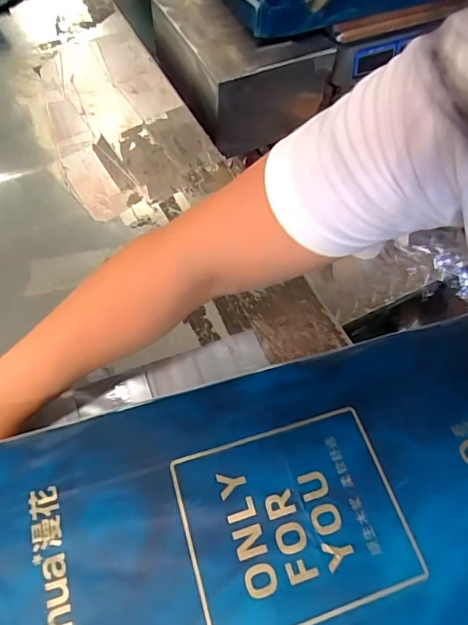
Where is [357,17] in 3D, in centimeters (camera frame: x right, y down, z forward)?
(18.7, -44.7, 69.7)

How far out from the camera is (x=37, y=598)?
1.023 feet

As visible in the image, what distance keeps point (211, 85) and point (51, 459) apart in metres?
0.538

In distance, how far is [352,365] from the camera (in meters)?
0.408

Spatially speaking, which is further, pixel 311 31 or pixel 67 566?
pixel 311 31

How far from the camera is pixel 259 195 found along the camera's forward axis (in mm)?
327

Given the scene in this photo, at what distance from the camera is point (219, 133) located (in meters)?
0.706

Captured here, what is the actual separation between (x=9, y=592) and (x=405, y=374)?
0.329 meters

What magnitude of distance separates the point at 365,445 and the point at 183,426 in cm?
14.1

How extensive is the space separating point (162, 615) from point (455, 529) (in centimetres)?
20.9

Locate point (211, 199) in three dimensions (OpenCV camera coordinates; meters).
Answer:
(-0.017, -0.082, 0.340)

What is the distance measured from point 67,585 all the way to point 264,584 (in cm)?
12.7

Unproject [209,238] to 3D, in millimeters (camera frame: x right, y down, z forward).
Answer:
(-17, -52, 331)

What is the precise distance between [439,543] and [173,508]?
0.616ft

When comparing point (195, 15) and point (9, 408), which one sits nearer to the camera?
point (9, 408)

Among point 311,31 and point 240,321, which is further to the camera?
point 311,31

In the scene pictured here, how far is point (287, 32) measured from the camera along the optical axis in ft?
2.239

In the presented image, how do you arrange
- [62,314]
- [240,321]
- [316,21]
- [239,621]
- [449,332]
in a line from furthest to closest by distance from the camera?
[316,21], [240,321], [449,332], [62,314], [239,621]

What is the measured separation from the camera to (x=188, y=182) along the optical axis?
0.627 meters

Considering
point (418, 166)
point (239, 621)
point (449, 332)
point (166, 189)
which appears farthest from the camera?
point (166, 189)

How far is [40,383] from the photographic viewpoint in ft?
1.247

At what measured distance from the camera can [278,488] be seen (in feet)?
1.161

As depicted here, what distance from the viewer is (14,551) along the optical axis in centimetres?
32.5
